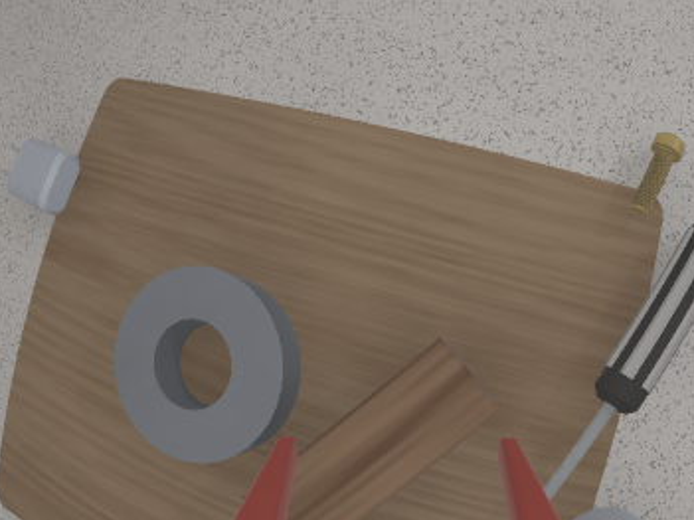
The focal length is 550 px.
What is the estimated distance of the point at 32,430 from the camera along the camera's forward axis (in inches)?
8.68

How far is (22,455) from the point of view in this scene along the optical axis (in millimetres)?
220

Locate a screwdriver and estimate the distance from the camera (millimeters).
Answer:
[653, 335], 151 millimeters

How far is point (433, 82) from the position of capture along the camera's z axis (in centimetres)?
20.4

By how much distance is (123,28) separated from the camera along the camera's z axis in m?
0.250

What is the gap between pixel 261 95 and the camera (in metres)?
0.221

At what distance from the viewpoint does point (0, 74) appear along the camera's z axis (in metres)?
0.270

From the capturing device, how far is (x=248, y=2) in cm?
23.3

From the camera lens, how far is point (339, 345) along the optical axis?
0.194 meters

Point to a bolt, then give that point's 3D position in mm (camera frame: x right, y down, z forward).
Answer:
[657,171], at (108, -31, 168)

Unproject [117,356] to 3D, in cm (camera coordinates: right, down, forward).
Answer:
(-8.7, 3.6, 19.3)

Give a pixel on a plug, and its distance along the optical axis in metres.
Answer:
[42,174], 0.220 metres
